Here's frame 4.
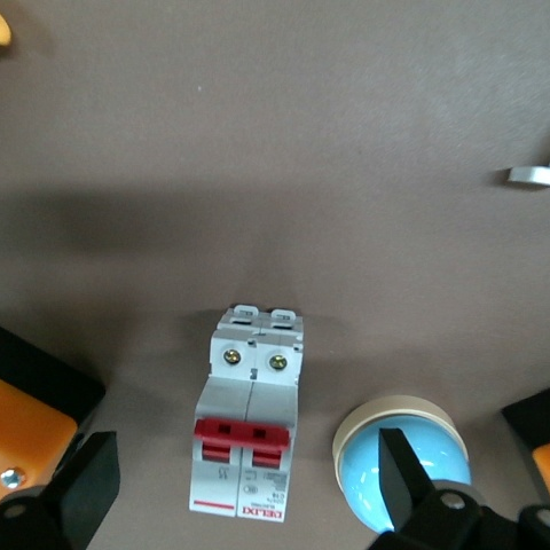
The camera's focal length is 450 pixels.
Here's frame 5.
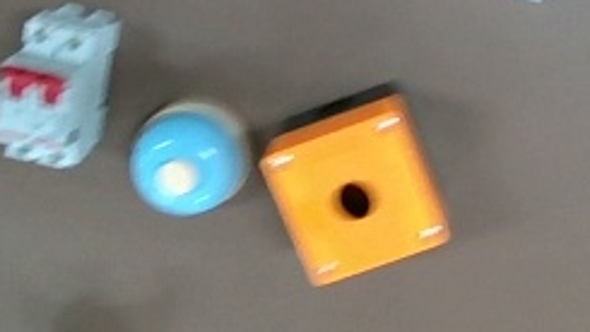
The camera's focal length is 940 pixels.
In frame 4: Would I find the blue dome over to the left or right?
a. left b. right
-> b
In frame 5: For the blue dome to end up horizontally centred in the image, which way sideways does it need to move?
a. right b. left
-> a
